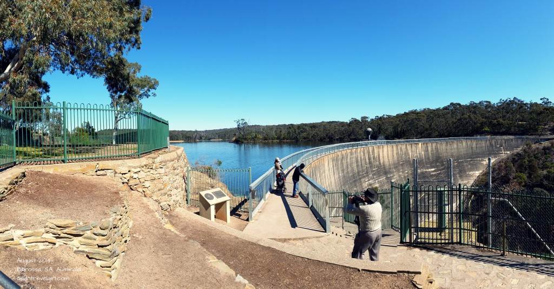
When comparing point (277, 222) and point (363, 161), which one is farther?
point (363, 161)

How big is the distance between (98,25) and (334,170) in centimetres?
2021

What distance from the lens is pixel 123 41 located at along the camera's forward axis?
1488cm

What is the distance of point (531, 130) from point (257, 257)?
88.0m

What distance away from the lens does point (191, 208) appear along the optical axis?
37.4ft

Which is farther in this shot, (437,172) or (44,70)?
(437,172)

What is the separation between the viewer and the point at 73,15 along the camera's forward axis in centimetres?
1071

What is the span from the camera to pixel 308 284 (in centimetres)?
459

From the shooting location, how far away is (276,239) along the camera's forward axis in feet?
23.8

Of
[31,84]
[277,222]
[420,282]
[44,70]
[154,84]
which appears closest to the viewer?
[420,282]

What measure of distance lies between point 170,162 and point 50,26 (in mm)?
6486

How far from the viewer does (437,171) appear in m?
45.9

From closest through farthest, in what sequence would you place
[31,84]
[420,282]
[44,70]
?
[420,282] < [44,70] < [31,84]

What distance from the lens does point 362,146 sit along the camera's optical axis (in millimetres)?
34750

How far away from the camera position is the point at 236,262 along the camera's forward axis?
546 cm

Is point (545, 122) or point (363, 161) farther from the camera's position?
point (545, 122)

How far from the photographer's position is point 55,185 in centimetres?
633

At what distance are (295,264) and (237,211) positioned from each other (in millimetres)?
5564

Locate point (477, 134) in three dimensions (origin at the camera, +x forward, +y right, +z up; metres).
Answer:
(76.94, 53.81, 2.69)

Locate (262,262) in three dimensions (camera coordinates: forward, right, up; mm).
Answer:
(5461, -284, -2253)

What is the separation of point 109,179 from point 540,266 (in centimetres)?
989

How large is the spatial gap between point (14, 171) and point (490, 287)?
9.52 metres

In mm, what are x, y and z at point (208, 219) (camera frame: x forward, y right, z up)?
(7918, -1906, -2085)
